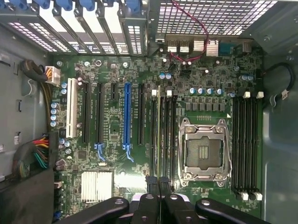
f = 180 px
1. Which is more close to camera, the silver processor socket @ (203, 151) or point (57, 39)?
Point (57, 39).
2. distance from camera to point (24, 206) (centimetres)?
19.1 cm.
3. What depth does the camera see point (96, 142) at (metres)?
0.269 m.
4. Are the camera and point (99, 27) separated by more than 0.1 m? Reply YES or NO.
YES.
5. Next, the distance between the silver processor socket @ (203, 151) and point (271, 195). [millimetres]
112 mm.
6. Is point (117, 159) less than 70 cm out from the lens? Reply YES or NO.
YES.
